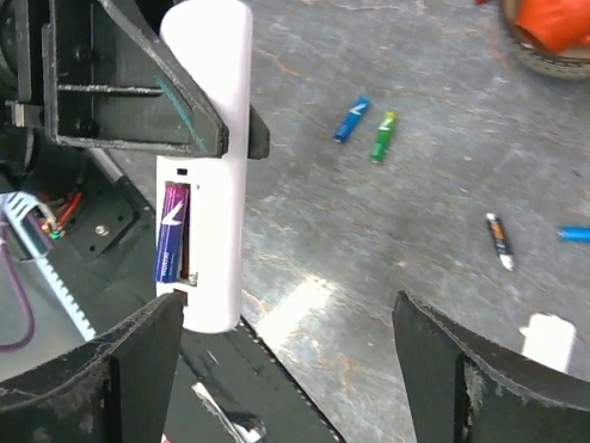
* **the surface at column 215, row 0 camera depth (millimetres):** 188
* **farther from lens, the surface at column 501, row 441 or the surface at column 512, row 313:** surface at column 512, row 313
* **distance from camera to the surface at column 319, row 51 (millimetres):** 432
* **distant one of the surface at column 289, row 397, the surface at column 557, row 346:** surface at column 289, row 397
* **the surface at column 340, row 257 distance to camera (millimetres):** 378
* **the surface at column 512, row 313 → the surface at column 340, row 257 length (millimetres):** 133
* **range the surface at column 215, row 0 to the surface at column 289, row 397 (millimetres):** 286
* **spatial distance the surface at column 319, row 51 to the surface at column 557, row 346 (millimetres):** 310
